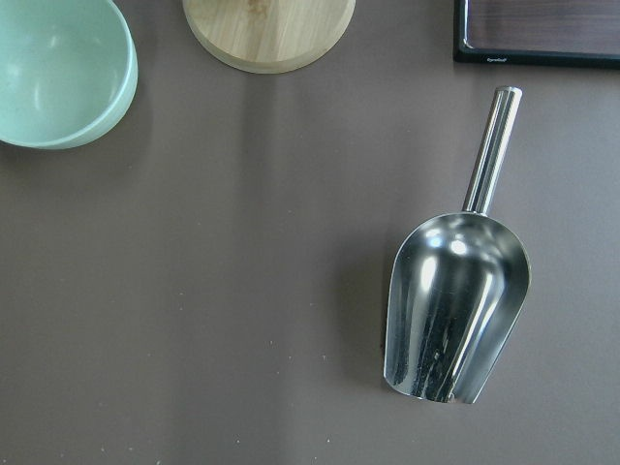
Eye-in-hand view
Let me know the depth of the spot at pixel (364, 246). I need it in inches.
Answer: Approximately 14.4 in.
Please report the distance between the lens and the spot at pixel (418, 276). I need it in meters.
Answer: Roughly 0.335 m from the viewpoint.
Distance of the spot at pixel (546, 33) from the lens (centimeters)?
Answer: Somewhere near 37.7 cm.
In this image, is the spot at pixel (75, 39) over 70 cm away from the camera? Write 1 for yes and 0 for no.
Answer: 0
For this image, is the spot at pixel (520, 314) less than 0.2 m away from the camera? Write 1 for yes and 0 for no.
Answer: 0
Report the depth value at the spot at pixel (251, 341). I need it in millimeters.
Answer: Depth: 358 mm.
